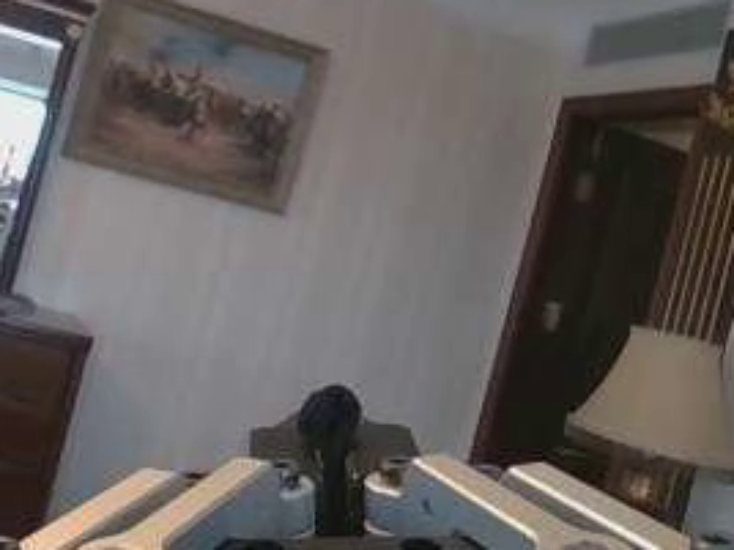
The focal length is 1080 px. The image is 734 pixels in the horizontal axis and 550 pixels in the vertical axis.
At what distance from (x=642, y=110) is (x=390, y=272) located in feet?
3.293

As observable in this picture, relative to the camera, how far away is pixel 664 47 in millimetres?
3501

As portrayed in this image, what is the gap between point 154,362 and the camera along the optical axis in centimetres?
355.6

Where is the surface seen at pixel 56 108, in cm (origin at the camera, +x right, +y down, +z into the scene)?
(-98.6, -53.0, 331.4)

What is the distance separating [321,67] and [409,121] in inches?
14.88

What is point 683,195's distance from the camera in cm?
320.7

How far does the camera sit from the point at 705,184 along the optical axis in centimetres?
314.3

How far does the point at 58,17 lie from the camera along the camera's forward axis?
3264 mm

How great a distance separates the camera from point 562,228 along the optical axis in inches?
152.54

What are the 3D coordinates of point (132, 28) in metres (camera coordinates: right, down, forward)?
(-0.760, -0.800, 3.395)

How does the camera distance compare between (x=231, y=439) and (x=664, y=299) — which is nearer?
(x=664, y=299)

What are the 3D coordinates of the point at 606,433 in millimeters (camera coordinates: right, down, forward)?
(571, 378, 2705)

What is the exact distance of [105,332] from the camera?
3.481m

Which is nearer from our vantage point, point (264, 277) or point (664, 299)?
point (664, 299)

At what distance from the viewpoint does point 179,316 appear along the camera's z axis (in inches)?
140.47

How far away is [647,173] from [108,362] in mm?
1902

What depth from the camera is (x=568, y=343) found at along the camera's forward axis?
381.4 cm

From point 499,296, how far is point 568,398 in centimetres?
45.2

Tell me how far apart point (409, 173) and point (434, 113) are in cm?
23.3

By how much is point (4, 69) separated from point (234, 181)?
0.833m
